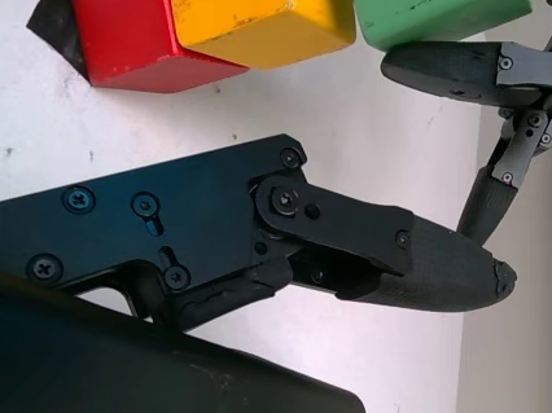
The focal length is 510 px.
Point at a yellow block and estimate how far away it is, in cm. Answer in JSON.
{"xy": [266, 14], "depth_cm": 15.7}
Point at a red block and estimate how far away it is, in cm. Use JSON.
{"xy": [134, 51], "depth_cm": 18.1}
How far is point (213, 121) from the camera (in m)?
0.262
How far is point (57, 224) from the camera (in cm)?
7.2
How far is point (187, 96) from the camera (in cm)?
24.6
